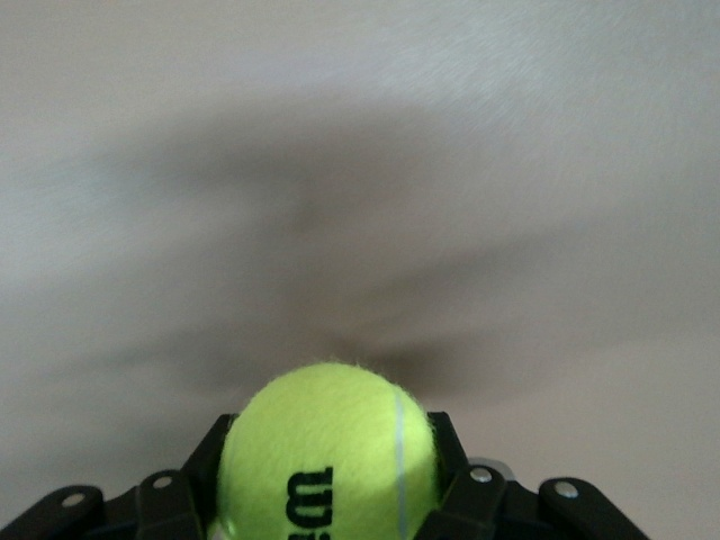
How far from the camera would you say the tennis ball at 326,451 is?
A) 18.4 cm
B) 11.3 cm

B)

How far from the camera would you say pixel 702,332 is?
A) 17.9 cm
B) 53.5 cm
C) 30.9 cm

A)

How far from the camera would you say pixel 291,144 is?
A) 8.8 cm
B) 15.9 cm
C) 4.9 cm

B)

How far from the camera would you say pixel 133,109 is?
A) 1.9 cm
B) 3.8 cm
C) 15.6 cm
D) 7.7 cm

C)

